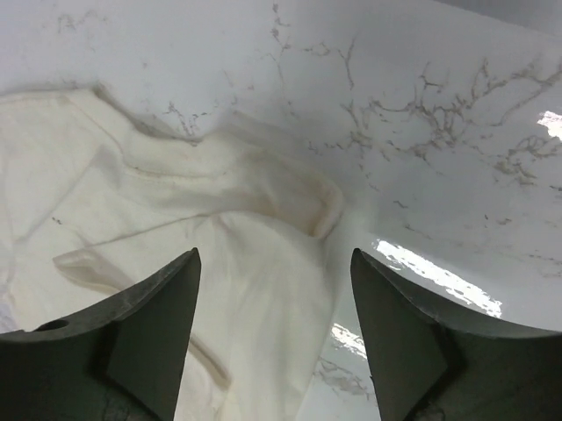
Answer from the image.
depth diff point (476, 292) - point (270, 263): -0.053 metres.
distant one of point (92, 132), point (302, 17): Point (92, 132).
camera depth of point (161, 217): 0.239 metres.
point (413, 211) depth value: 0.152 metres.
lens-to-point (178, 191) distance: 0.222 metres.
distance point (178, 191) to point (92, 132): 0.087 metres.
